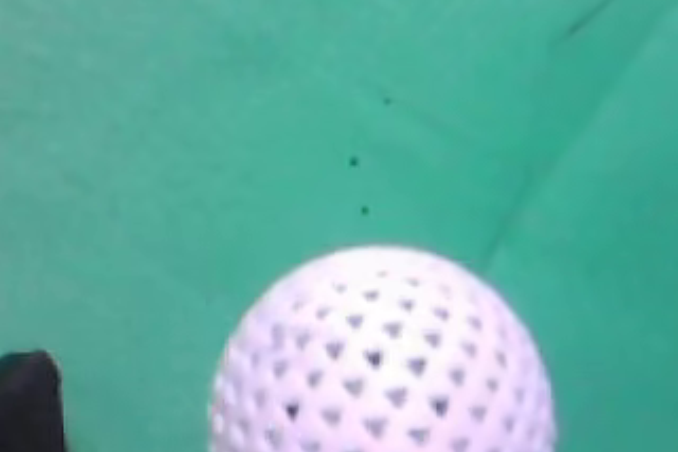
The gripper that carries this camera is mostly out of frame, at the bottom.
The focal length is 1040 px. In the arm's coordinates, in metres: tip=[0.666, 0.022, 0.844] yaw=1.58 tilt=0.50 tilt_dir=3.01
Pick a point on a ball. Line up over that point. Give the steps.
Ball: pixel (384, 431)
Going straight down, the gripper lands at: (422, 434)
Gap right in the image ≈ -0.006 m
Gap up in the image ≈ 0.002 m
Image right, in the arm's axes = (cos(yaw), sin(yaw)) = (cos(1.58), sin(1.58)) = (-0.009, 1.000)
Image up, in the arm's axes = (-sin(yaw), cos(yaw)) = (-1.000, -0.009)
Move = gap right * image right + gap up * image up = -0.006 * (-0.009, 1.000) + 0.002 * (-1.000, -0.009) = (-0.002, -0.006) m
Goal = tip + move = (0.666, 0.022) + (-0.002, -0.006) = (0.664, 0.016) m
Distance to move = sqrt((-0.002)^2 + (-0.006)^2) = 0.006 m
Lined up before moving (within 0.02 m)? 0.006 < 0.02, so yes
